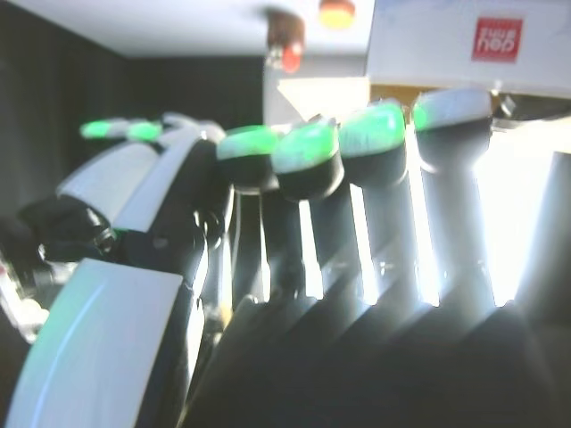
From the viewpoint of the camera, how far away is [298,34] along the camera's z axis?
1.321 feet
